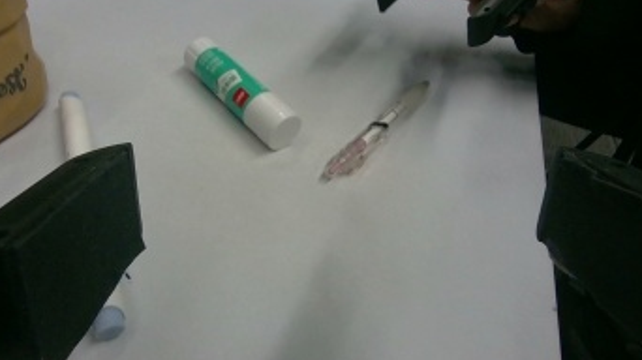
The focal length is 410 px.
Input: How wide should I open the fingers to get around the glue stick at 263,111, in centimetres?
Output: Around 2.4 centimetres.
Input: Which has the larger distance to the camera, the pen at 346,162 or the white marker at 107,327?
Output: The pen.
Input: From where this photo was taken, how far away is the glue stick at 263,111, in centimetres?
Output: Around 23.8 centimetres.
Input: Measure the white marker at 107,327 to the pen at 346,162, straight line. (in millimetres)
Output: Around 152 millimetres.
